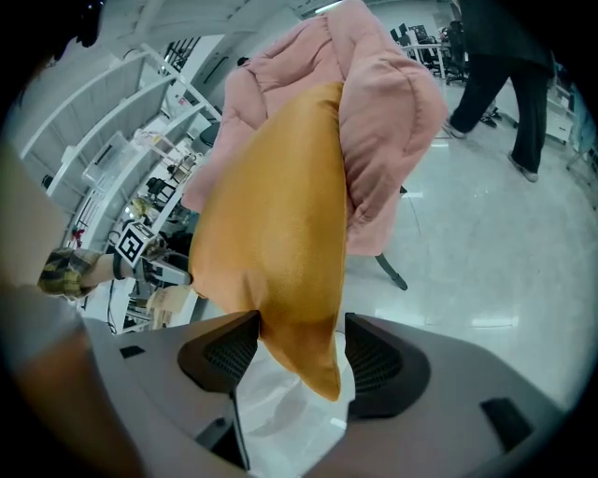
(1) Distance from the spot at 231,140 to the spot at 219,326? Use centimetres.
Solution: Around 58 centimetres, point to point.
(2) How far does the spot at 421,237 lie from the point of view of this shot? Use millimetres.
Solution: It's 511 millimetres away.
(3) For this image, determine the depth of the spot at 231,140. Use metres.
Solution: Approximately 0.42 metres.
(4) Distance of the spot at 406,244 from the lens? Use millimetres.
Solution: Around 539 millimetres.
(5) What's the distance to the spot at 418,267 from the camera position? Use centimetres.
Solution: Maybe 47 centimetres.
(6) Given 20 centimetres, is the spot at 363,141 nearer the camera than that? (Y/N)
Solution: Y
